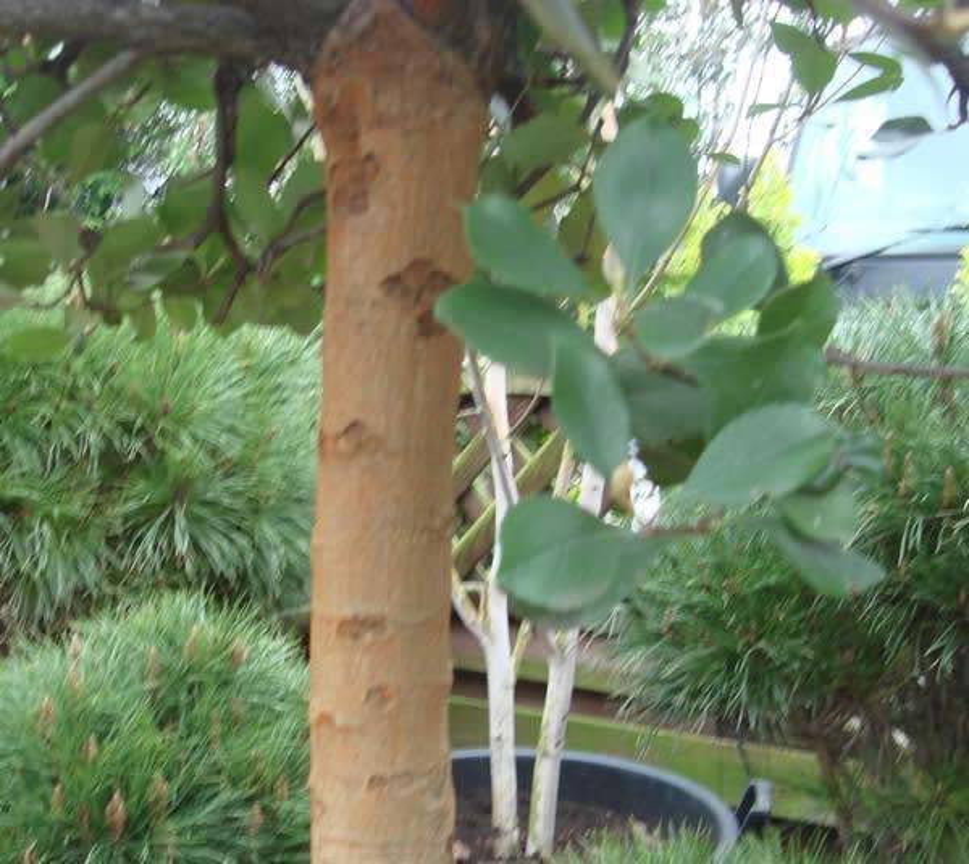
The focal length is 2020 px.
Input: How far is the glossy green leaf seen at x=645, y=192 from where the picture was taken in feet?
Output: 2.4 feet, roughly.
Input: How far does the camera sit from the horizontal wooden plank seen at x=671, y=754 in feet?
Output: It's 7.1 feet away.
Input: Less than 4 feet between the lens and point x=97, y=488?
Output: nope
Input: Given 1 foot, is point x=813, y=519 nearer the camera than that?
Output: nope
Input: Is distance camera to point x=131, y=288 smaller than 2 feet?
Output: nope
